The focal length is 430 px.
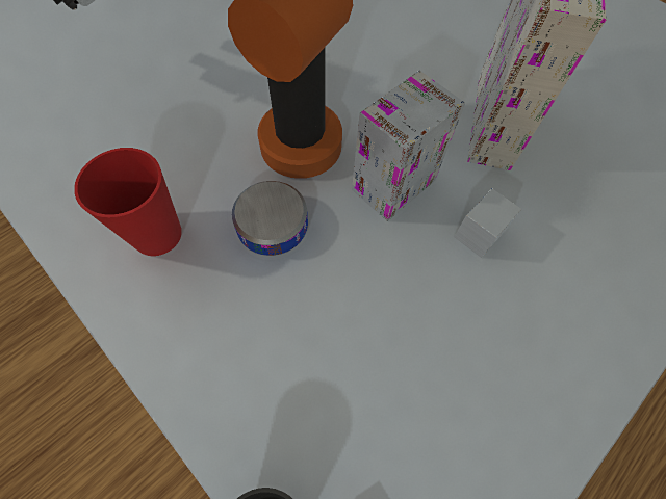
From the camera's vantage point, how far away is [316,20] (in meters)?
0.374

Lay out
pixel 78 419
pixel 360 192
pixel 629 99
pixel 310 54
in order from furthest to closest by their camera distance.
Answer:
pixel 78 419 > pixel 629 99 > pixel 360 192 > pixel 310 54

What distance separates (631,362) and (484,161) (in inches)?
11.00

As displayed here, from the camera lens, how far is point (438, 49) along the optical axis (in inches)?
25.98

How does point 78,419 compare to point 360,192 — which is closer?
point 360,192

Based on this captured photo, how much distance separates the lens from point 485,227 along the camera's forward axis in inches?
18.25

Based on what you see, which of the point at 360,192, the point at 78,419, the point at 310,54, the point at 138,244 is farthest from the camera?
the point at 78,419

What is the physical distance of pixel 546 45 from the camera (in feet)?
1.317

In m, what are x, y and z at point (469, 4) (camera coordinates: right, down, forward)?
(0.224, -0.401, 0.708)

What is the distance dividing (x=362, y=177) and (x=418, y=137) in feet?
0.342

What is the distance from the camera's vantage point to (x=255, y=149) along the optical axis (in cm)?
56.9

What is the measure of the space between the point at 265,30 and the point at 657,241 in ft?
1.648

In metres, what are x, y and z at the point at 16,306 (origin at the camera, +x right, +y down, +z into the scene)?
(-0.923, 0.165, 1.260)

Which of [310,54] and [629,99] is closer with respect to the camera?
[310,54]

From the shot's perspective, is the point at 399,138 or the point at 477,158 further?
the point at 477,158

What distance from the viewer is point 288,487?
0.397 meters

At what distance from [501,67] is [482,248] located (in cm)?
20.6

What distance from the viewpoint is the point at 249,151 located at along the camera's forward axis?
0.567 m

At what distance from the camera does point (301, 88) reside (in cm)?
44.4

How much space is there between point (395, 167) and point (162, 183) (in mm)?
230

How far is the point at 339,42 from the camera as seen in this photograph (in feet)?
2.175

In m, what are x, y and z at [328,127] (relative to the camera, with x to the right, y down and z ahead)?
(-0.006, -0.153, 0.542)

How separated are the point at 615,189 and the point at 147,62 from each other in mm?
668
